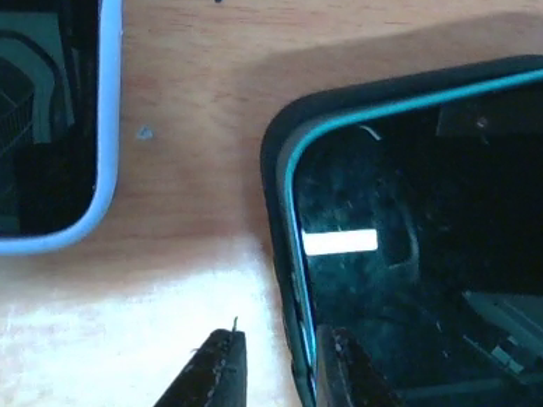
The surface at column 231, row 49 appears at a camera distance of 4.3 inches.
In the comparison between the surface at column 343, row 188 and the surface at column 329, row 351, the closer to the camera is the surface at column 329, row 351.
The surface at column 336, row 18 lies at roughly 4.4 inches from the camera.
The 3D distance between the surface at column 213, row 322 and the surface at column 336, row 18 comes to 2.9 inches.
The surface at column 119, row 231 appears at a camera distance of 4.6 inches.
